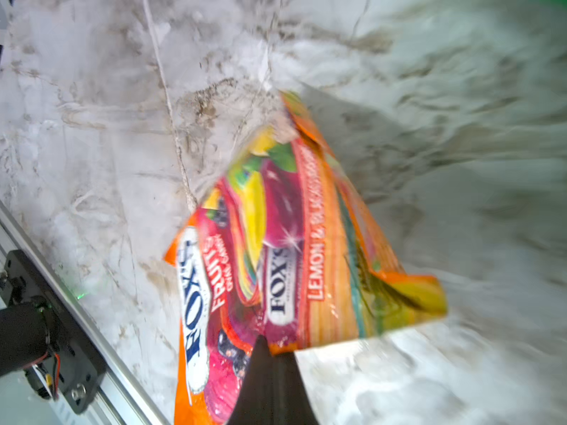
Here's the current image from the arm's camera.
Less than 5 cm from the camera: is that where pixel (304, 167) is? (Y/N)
N
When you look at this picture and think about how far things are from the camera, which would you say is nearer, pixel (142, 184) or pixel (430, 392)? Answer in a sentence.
Pretty sure it's pixel (430, 392).
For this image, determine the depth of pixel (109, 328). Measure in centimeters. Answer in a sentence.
Its depth is about 24.2 cm.
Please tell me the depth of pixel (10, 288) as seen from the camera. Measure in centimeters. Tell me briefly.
Maybe 27.3 cm.
